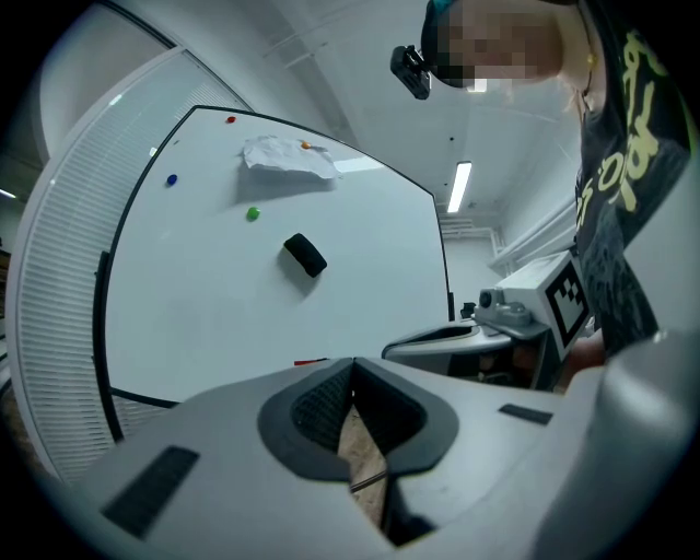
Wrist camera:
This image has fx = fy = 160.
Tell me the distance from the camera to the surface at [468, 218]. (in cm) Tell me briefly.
316.0cm.
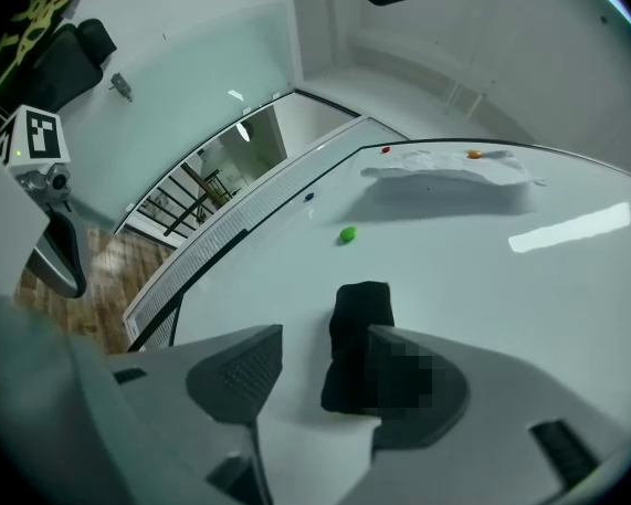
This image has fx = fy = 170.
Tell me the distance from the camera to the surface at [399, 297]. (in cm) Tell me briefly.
14.8cm.
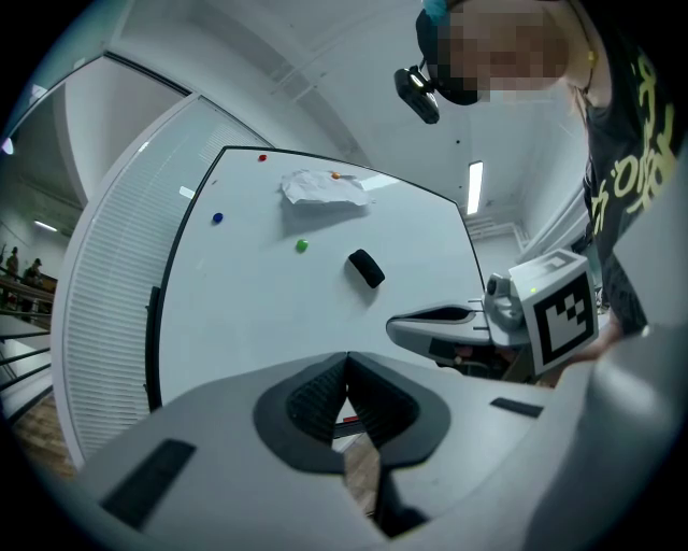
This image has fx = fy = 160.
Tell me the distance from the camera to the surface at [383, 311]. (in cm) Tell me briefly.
40.5cm.
